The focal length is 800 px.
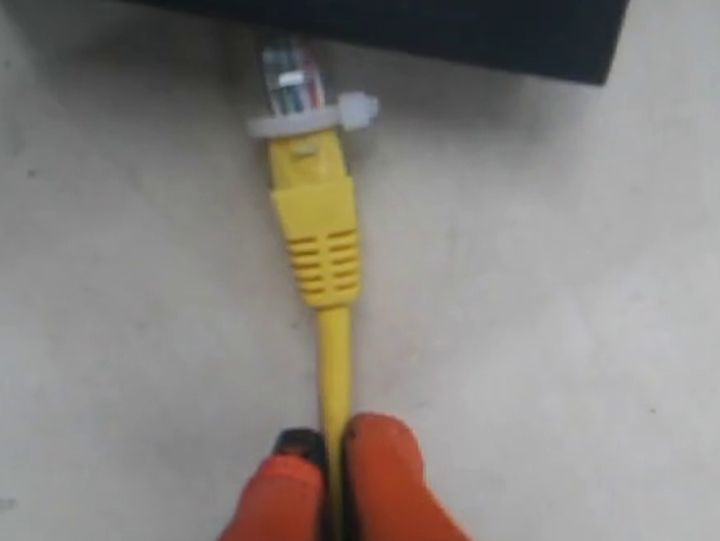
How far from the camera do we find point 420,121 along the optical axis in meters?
0.128

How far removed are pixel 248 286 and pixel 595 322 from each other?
0.063m

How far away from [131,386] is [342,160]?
52 millimetres

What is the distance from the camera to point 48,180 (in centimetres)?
11.8

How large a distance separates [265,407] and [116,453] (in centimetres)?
2.6

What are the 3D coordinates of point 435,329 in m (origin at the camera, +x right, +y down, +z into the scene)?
(0.013, 0.010, 0.140)

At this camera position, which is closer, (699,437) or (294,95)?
(294,95)

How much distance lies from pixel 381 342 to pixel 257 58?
5.1 centimetres

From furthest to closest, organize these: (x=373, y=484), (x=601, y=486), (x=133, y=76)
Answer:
(x=601, y=486)
(x=133, y=76)
(x=373, y=484)

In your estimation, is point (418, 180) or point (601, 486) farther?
point (601, 486)

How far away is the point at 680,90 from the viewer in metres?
0.137

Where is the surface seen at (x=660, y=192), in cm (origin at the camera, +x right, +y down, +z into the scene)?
(5.2, -1.3, 14.2)

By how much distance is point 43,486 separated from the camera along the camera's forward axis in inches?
5.22

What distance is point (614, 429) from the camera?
0.155m

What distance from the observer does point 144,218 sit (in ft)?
0.402

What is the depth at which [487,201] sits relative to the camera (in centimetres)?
13.5

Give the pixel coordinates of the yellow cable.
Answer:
[317,234]

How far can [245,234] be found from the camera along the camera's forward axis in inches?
5.00
